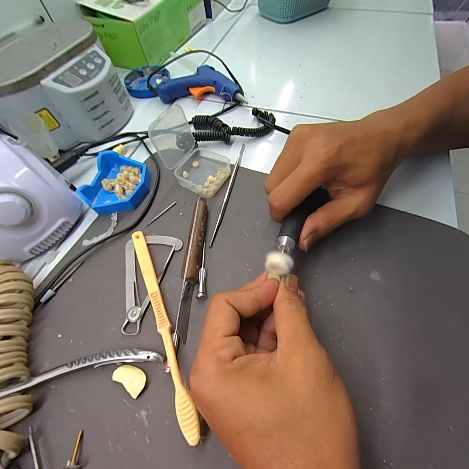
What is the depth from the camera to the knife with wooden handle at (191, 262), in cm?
23.3
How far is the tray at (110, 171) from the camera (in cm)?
28.1
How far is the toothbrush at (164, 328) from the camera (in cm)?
20.4
